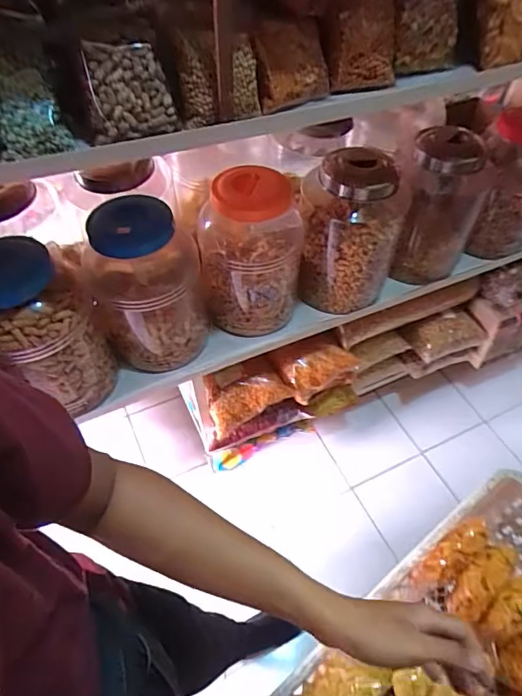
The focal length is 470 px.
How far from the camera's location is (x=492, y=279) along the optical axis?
4.875 feet

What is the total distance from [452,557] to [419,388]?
41.19 inches

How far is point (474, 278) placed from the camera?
1.417 metres

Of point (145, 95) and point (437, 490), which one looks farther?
point (437, 490)

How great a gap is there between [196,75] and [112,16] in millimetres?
123

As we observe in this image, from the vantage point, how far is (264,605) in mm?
432

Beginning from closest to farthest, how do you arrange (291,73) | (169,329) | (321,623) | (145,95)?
(321,623)
(145,95)
(291,73)
(169,329)

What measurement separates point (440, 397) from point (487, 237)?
2.316 feet

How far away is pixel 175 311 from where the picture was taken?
1153 millimetres

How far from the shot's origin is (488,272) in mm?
1409

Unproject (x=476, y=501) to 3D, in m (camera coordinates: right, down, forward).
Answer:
(0.383, 0.272, 0.831)

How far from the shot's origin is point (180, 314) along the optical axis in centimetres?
115.0

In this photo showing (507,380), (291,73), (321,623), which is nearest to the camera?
(321,623)

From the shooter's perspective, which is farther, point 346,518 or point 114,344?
point 346,518

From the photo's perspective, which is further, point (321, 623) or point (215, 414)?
point (215, 414)

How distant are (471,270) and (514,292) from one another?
0.248 metres

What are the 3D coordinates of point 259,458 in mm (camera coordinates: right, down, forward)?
(-5, 392, 1664)

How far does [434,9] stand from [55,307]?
820 mm

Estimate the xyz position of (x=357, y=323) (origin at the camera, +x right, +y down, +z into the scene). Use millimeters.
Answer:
(276, -70, 1347)

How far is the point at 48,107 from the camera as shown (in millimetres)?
622

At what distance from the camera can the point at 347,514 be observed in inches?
62.00

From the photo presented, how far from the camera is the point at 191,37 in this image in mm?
651

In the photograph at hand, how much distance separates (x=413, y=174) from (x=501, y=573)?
915 millimetres
